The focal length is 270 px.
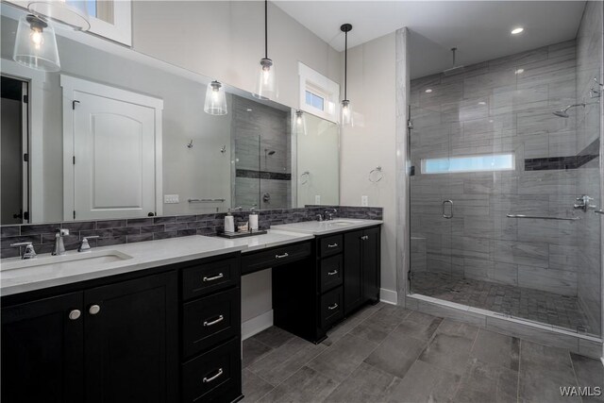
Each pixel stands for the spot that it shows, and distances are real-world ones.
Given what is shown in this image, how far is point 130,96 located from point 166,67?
338 mm

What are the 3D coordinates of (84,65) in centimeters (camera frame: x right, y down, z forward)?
(-117, -73, 144)

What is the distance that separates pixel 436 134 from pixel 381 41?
4.59 ft

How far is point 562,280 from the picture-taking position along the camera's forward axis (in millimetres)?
2965

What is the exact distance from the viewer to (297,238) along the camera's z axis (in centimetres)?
200

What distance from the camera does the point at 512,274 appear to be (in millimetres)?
3285

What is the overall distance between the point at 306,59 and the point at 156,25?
1619mm

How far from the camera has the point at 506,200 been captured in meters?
3.33

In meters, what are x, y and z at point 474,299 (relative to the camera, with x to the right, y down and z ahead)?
(1.84, 1.05, 2.84)

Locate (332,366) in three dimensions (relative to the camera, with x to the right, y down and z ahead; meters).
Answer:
(0.21, 1.14, 1.83)

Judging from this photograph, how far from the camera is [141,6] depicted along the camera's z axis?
1634 millimetres

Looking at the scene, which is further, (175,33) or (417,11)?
(417,11)

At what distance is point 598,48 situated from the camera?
2.04 meters

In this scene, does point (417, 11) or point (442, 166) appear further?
point (442, 166)

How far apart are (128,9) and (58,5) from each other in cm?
47

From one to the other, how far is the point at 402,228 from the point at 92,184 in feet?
8.72

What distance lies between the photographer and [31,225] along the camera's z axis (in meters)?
1.28

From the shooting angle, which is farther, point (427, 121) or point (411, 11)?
point (427, 121)

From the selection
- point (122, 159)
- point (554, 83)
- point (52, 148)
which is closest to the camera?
point (52, 148)

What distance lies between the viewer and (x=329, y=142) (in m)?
3.27

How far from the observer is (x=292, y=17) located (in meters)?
2.74

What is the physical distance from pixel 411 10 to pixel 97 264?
3.21m

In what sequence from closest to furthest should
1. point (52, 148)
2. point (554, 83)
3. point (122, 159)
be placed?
point (52, 148), point (122, 159), point (554, 83)
